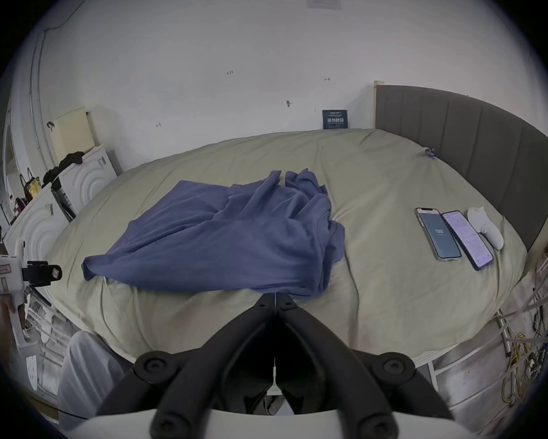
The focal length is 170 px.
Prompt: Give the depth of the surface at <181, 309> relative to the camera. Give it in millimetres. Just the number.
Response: 227

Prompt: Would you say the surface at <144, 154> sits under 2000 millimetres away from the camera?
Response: yes

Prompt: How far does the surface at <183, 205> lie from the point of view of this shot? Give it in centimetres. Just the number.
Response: 43.1

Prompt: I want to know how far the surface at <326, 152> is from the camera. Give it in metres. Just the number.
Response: 0.604

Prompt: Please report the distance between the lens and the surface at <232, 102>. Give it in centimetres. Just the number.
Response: 98.0

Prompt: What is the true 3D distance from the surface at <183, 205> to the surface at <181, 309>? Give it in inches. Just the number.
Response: 11.4

